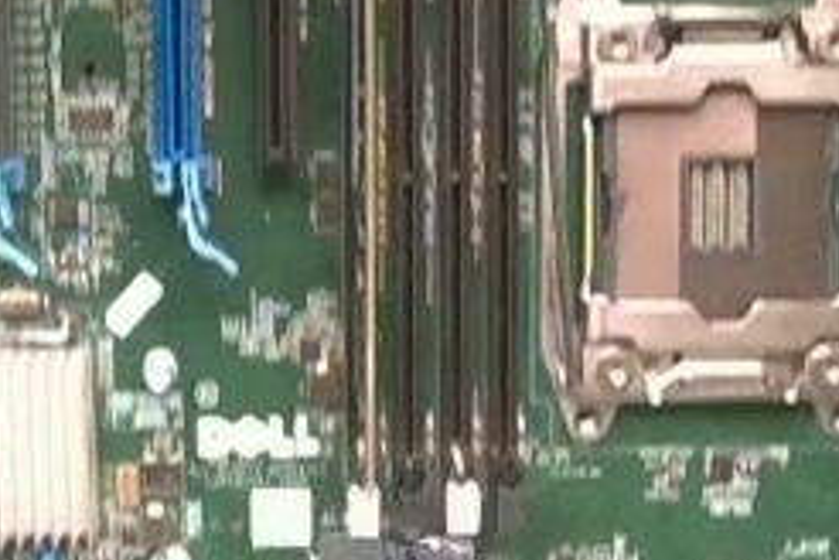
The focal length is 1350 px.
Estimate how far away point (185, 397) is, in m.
0.294
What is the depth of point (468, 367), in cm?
29.1
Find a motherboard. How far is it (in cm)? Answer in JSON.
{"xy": [407, 107], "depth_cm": 28.9}
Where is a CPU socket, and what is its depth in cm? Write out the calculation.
Position in the image: (717, 182)
Opposite edges: (717, 8), (717, 401)
Size in pixels = 401 - 8 = 393 px
Real size ≈ 8.4 cm
Distance from the camera = focal length × real size / size in pixels = 1350 × 8.4 / 393 = 28.9 cm
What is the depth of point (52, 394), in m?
0.286
